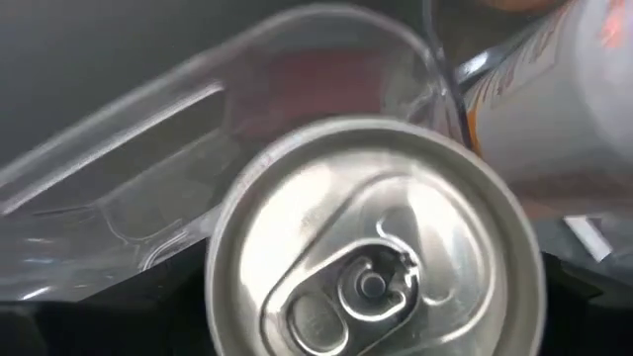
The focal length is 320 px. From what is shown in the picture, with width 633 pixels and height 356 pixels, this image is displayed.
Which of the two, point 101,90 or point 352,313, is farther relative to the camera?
point 101,90

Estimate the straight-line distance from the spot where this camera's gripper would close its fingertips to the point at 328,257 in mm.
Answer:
46

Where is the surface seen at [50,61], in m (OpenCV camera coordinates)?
(-0.163, -0.073, 0.193)

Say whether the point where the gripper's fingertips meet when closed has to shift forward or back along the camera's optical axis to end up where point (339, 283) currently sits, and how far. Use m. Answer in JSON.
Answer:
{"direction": "back", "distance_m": 0.046}

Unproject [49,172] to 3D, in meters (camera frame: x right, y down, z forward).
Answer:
(-0.151, -0.005, 0.178)

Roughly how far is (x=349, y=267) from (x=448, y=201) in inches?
0.96

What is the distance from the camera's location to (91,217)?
0.172 m

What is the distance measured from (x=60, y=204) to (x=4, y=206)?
0.032 metres

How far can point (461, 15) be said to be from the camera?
0.609 feet

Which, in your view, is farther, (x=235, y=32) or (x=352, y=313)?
(x=235, y=32)

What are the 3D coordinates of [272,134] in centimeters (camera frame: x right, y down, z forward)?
(-2.6, -2.6, 17.8)

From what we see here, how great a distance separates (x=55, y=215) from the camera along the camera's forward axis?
0.173 metres

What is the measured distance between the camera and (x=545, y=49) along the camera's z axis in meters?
0.079

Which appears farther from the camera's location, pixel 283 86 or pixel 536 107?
pixel 283 86

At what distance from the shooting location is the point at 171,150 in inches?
6.94

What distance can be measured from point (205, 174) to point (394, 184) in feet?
0.437

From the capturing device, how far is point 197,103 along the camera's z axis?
0.593 feet

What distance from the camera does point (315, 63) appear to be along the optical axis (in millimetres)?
179

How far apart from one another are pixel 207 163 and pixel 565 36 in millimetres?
158

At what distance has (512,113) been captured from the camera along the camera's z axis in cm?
9.2

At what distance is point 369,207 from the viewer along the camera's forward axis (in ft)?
0.214

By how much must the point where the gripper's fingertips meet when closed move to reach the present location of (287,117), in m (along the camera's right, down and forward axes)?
(-0.028, -0.054, 0.068)

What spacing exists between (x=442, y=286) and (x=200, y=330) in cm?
5.6

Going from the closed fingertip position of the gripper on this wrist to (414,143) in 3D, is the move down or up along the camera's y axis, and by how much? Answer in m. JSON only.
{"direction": "up", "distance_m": 0.027}

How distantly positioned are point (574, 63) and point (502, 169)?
4.1cm
